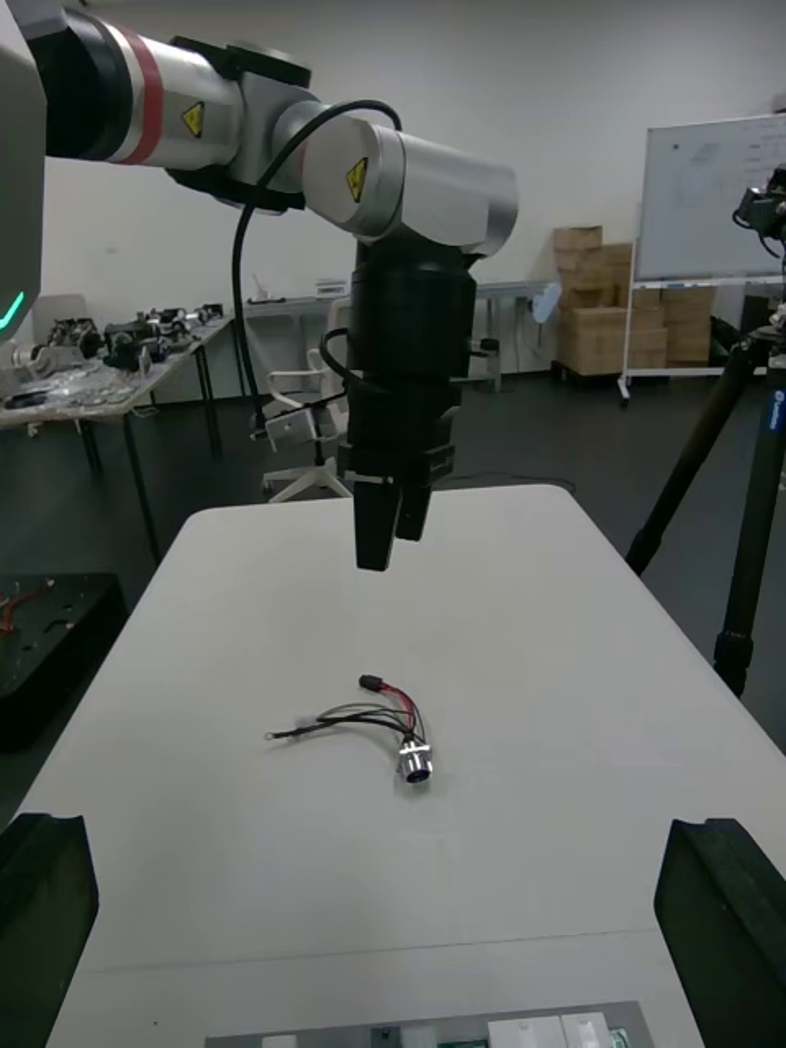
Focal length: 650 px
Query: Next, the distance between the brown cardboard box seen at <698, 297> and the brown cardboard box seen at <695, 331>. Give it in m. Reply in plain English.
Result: Just about 0.244m.
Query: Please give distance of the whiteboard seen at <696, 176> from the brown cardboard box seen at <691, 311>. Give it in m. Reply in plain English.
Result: ~0.927m
